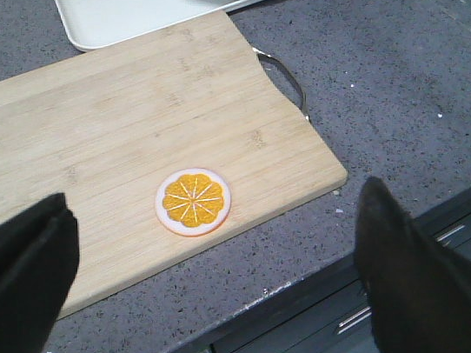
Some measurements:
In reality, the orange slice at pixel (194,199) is six centimetres wide.
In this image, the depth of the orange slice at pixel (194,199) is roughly thirty-three centimetres.
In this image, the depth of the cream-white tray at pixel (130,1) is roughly fifty-one centimetres.
